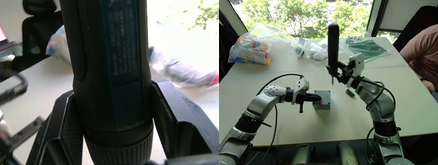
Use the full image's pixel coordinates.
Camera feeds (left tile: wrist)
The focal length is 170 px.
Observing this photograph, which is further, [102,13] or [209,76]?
[209,76]

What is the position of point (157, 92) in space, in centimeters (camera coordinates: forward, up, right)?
(7.4, -0.4, 2.0)

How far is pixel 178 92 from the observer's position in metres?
0.07

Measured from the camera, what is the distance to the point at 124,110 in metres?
0.07

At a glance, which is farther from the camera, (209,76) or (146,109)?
(209,76)

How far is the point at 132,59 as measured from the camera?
6.6 cm

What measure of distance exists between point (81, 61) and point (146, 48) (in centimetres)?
2.6

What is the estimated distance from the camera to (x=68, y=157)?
6.3 cm

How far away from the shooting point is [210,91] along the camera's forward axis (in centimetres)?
32.2

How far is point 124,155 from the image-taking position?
0.08 metres

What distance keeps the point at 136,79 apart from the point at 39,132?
0.141 feet

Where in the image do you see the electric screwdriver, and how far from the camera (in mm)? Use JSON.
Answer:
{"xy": [106, 57], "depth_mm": 63}

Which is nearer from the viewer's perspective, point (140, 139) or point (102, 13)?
point (102, 13)

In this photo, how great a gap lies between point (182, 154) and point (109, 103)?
0.03m

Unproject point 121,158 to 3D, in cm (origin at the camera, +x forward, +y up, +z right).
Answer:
(8.2, -3.6, 0.6)

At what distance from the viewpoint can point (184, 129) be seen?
0.198ft

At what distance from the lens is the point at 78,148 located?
0.07 metres

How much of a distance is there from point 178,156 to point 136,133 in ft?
0.07
